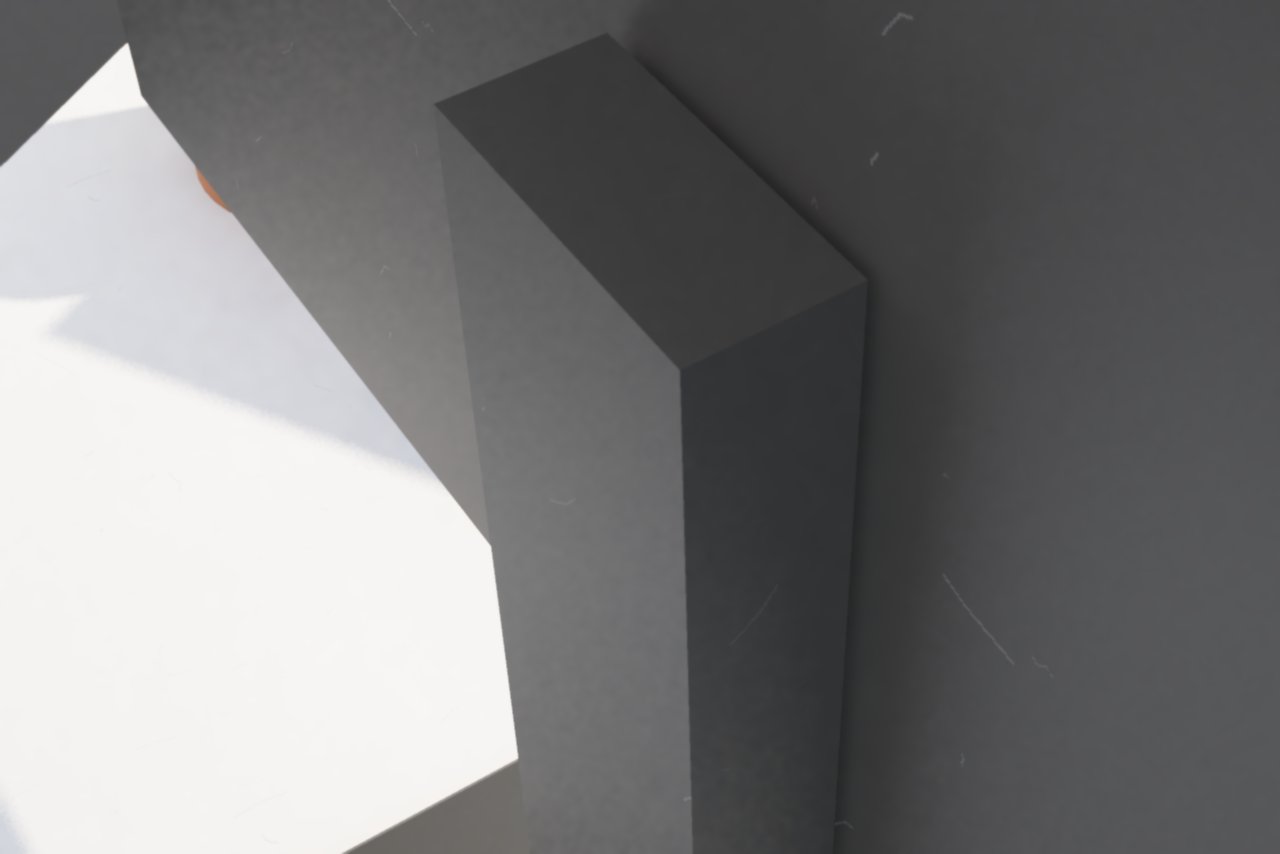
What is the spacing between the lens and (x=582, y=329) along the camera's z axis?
0.833 ft

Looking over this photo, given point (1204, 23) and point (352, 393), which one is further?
point (352, 393)

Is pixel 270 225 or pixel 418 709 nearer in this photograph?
pixel 270 225

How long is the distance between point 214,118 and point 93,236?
21.2cm

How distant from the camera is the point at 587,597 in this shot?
296mm

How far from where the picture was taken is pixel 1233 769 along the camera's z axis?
8.72 inches

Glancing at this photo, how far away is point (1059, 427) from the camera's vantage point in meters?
0.223

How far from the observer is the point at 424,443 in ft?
1.436

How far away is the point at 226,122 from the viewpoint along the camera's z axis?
467 mm

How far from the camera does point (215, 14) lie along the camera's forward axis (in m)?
0.438

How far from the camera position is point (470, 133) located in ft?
0.858

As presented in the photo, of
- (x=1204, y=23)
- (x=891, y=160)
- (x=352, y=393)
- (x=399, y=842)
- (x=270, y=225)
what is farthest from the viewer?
(x=352, y=393)

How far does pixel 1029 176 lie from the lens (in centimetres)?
20.8

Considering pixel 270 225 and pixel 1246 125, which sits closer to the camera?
pixel 1246 125

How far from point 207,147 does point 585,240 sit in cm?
26.4

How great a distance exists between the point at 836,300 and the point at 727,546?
0.036 metres

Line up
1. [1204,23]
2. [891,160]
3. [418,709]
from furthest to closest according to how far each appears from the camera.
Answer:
[418,709], [891,160], [1204,23]

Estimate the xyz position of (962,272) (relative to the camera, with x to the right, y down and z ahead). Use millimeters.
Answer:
(34, -16, 226)

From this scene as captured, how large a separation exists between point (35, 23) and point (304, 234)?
6.363 feet

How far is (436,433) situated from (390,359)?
0.019 metres

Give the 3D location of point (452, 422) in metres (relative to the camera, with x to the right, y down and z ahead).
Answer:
(-0.036, -0.001, 0.414)

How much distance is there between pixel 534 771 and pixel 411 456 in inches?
9.91

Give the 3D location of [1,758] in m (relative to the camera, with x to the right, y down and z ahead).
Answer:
(-0.159, 0.082, 0.540)
